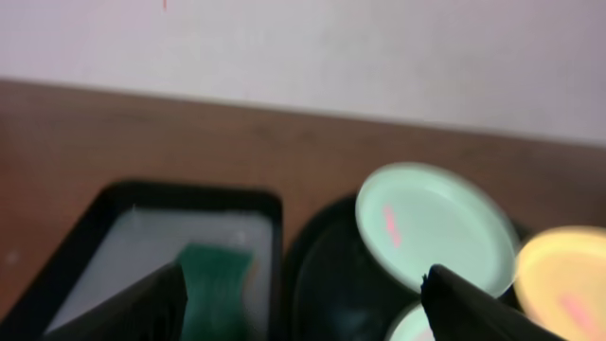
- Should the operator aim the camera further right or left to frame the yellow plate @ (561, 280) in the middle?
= right
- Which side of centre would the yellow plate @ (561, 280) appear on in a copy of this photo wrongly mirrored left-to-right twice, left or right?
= right
